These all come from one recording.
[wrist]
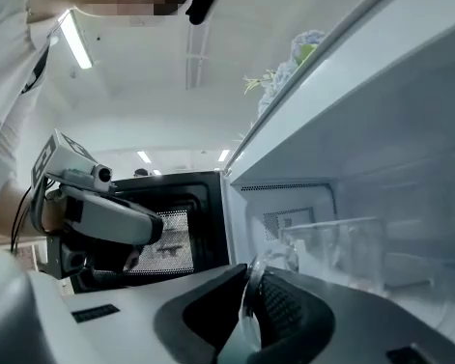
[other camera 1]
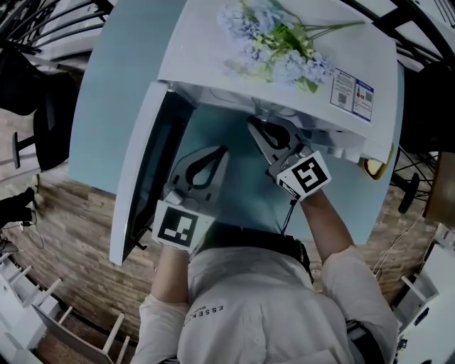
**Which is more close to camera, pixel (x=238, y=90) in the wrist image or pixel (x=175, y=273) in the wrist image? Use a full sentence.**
Between pixel (x=238, y=90) in the wrist image and pixel (x=175, y=273) in the wrist image, the one that comes first in depth is pixel (x=175, y=273) in the wrist image.

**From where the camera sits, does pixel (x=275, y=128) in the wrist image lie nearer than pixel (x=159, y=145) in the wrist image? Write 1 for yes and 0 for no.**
1

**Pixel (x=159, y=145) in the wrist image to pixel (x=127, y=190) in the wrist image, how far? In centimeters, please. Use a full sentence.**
The direct distance between pixel (x=159, y=145) in the wrist image and pixel (x=127, y=190) in the wrist image works out to 277.2 cm.

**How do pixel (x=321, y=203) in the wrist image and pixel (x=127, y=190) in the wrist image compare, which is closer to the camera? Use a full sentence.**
Of pixel (x=321, y=203) in the wrist image and pixel (x=127, y=190) in the wrist image, the camera is closer to pixel (x=127, y=190) in the wrist image.

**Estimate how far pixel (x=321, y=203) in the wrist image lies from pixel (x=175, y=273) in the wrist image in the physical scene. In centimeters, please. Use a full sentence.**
Pixel (x=321, y=203) in the wrist image lies at a distance from pixel (x=175, y=273) in the wrist image of about 35.1 cm.

